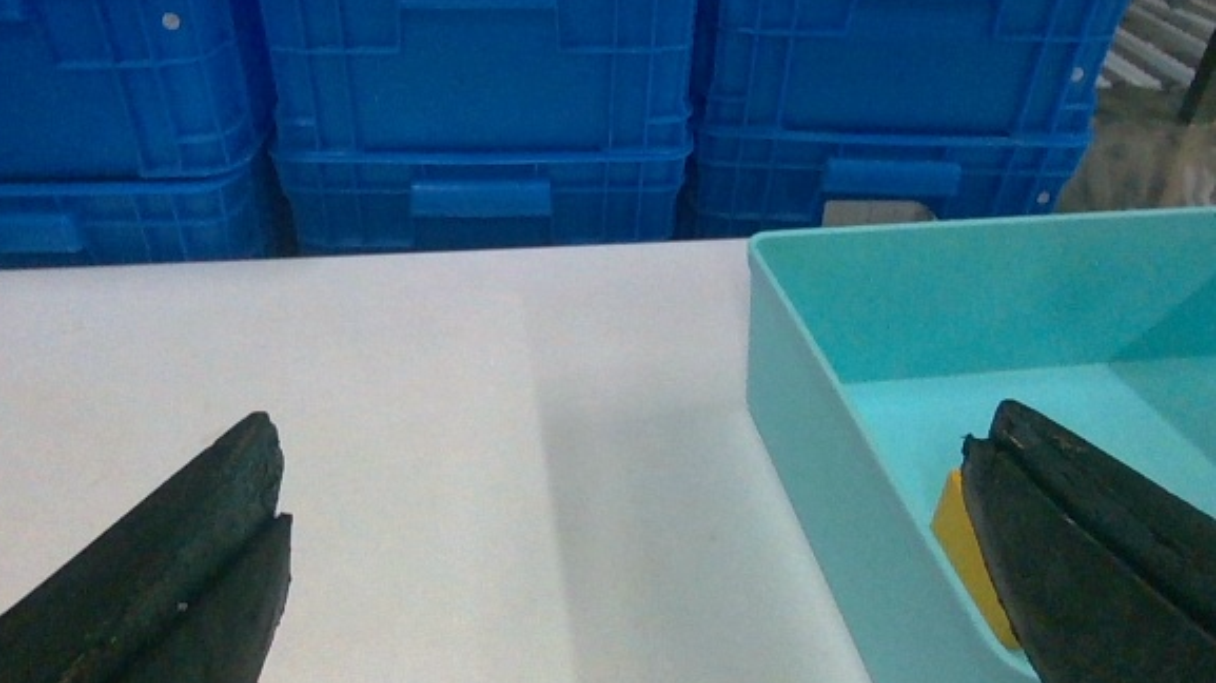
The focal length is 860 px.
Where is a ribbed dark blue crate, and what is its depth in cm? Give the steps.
Pixel: (525, 36)
Edges: (263, 4), (695, 0)
Apparent size = √((695 − 263)² + (4 − 0)²) = 432 px
True size ≈ 28.9 cm
Depth = focal length × true size / apparent size = 860 × 28.9 / 432 = 57.5 cm
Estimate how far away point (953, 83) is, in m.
0.647
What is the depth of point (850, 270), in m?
0.437
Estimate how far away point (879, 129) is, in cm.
66.8
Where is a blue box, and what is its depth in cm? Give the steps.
Pixel: (449, 201)
Edges: (292, 202), (675, 198)
Apparent size = √((675 − 292)² + (202 − 198)²) = 383 px
True size ≈ 29.0 cm
Depth = focal length × true size / apparent size = 860 × 29.0 / 383 = 65.1 cm
